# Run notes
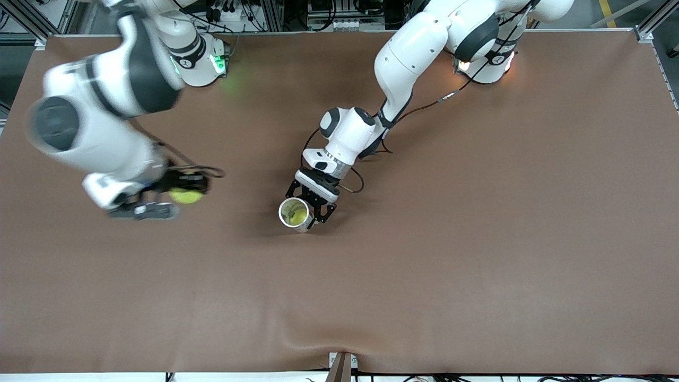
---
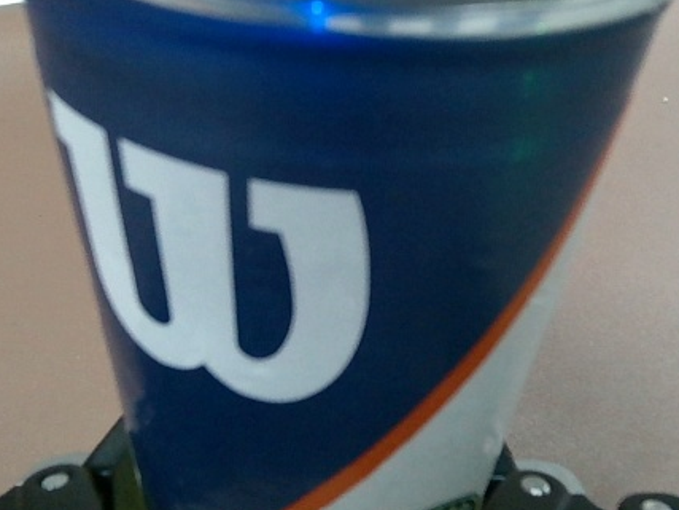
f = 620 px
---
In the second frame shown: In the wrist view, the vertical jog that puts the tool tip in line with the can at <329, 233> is 6.8 cm up.
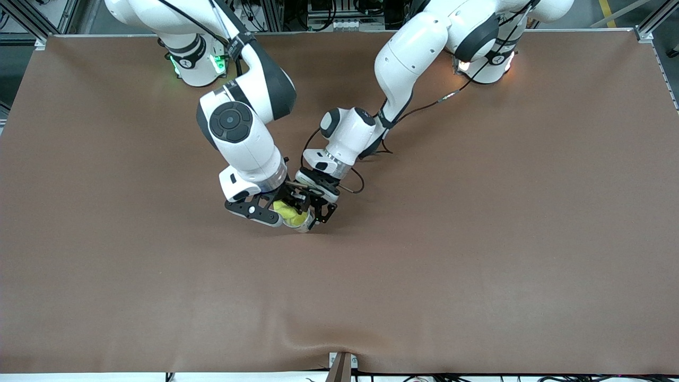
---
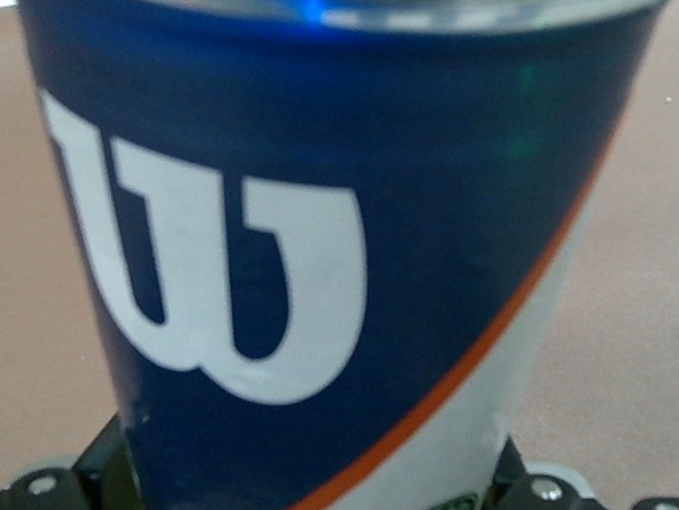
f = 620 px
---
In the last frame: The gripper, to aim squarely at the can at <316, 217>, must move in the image up.
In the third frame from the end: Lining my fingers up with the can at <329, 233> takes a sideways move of 0.8 cm to the right.
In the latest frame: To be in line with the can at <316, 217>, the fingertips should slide 0.7 cm to the right.
